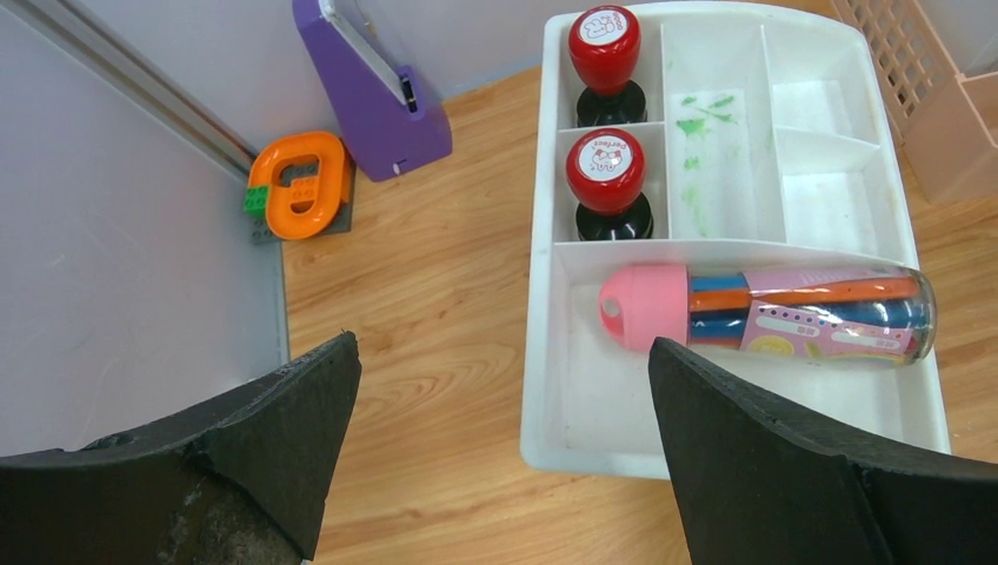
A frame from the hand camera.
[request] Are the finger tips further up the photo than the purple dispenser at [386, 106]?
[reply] no
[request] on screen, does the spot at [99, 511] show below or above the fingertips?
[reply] below
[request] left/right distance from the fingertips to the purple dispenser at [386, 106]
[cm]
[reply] 12.3 cm to the left
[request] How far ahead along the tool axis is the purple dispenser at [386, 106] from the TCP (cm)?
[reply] 38.7 cm
